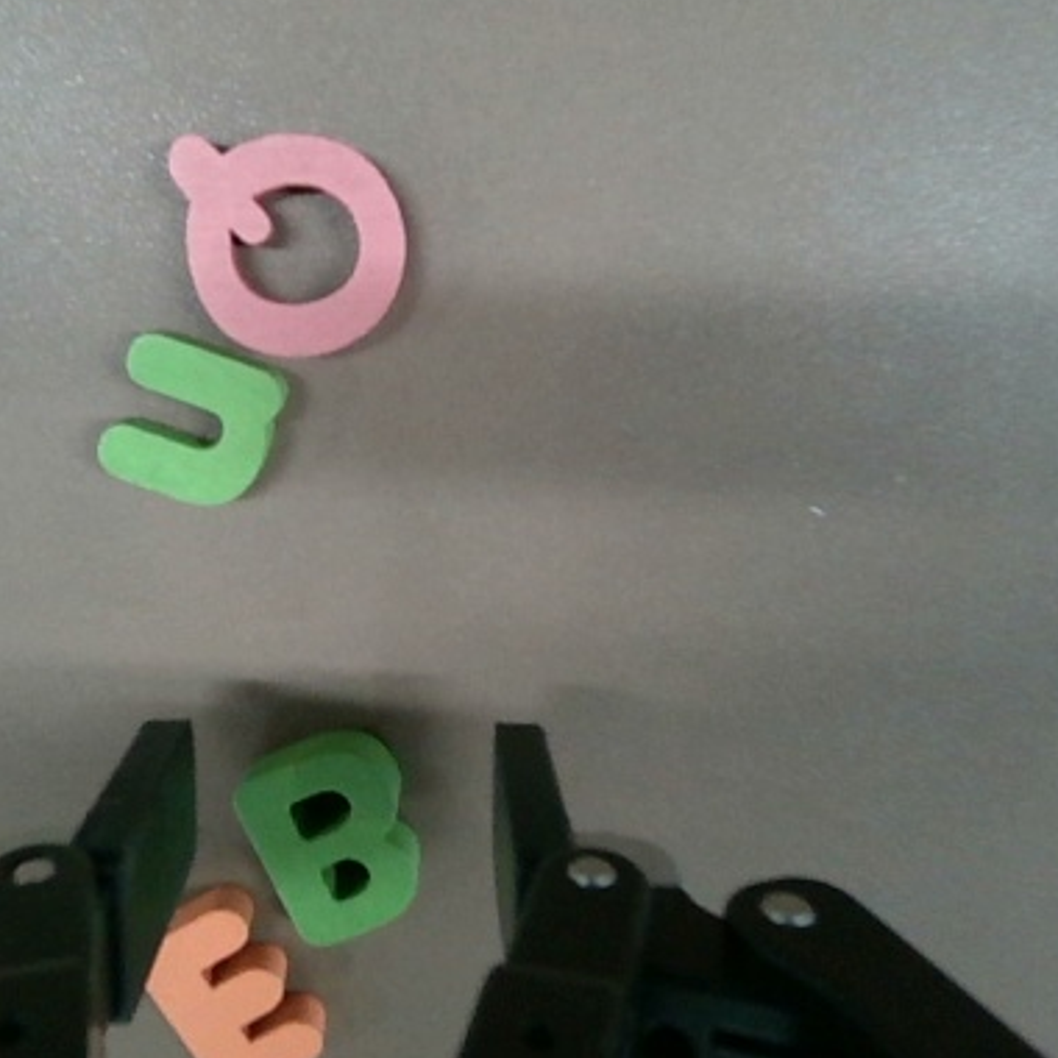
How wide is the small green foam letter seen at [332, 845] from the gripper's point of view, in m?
The small green foam letter seen at [332, 845] is approximately 0.023 m in width.

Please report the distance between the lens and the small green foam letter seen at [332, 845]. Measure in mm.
From the lens, the small green foam letter seen at [332, 845] is about 172 mm away.

